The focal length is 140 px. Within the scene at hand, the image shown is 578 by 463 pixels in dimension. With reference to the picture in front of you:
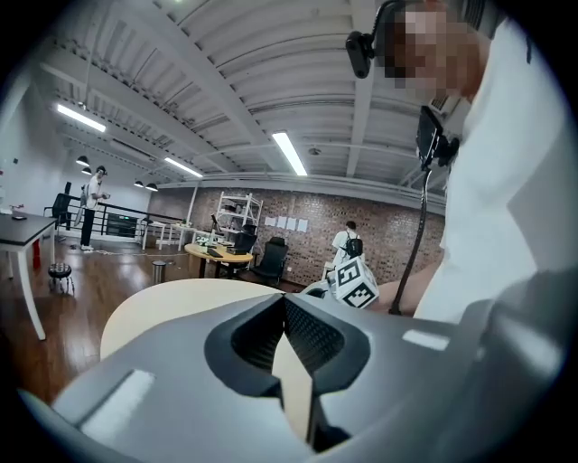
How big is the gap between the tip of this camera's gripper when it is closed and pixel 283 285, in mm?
2444

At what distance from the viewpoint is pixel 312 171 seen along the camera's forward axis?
8.227 feet

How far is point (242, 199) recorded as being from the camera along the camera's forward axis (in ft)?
8.37

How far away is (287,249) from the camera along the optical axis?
217.1 centimetres

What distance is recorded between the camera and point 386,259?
6.805 feet

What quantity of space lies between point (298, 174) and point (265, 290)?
170.3 cm

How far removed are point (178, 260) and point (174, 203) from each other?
2.23 m

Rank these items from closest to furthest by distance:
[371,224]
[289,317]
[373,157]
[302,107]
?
[289,317]
[302,107]
[373,157]
[371,224]

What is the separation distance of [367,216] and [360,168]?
850 millimetres

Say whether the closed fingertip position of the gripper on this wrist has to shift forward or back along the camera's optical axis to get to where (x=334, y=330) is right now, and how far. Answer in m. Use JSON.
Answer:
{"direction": "back", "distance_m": 0.052}

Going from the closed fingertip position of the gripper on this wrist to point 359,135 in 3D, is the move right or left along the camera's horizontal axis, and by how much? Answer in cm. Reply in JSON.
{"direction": "right", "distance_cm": 77.2}

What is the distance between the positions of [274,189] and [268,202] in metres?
0.29

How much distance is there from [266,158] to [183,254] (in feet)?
9.23

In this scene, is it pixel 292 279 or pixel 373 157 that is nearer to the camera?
pixel 373 157

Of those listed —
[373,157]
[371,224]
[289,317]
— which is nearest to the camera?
[289,317]

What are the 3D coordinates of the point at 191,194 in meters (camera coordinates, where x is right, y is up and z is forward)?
(-2.684, 1.019, 3.354)

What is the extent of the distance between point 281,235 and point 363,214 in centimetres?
159.7

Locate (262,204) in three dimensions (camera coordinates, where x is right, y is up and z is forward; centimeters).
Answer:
(-51.0, 56.3, 289.4)

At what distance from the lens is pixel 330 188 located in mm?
2469

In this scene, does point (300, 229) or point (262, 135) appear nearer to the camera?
point (262, 135)

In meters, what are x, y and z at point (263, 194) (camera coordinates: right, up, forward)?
(-0.499, 0.790, 2.921)

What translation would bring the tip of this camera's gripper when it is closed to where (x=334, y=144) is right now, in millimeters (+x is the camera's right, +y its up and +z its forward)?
(568, 1082, 1305)

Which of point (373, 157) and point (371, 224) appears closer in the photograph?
point (373, 157)

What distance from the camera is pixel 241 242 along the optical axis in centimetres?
202.8

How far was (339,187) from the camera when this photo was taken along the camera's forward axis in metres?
2.42

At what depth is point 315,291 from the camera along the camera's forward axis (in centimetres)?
29.1

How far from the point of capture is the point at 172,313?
13.77 inches
